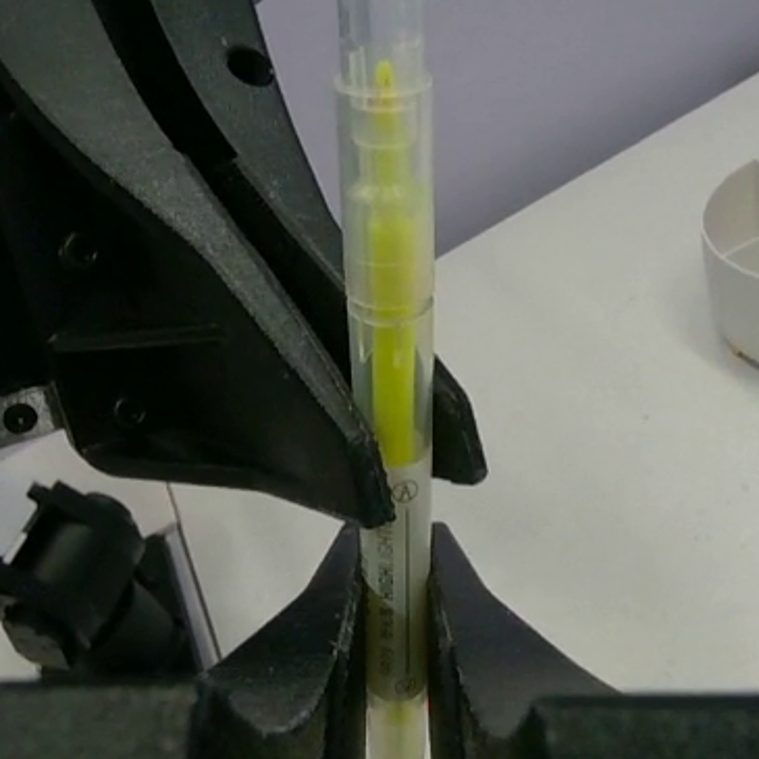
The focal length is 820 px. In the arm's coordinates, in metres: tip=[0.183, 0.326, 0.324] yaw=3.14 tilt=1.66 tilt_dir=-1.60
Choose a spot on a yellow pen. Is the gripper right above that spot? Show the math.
Yellow pen: at (383, 84)
Going straight down, the gripper lands at: (399, 522)
Gap right in the image ≈ 0.025 m
Gap up in the image ≈ 0.002 m
Image right, in the arm's axes = (cos(yaw), sin(yaw)) = (cos(3.14), sin(3.14)) = (-1.000, 0.002)
Image up, in the arm's axes = (-sin(yaw), cos(yaw)) = (-0.002, -1.000)
Move = gap right * image right + gap up * image up = 0.025 * (-1.000, 0.002) + 0.002 * (-0.002, -1.000) = (-0.025, -0.002) m
Target = tip + move = (0.183, 0.326) + (-0.025, -0.002) = (0.158, 0.324) m
Distance to move = sqrt((-0.025)^2 + (-0.002)^2) = 0.025 m
Lined up (within 0.02 m)? 0.025 >= 0.02, so no
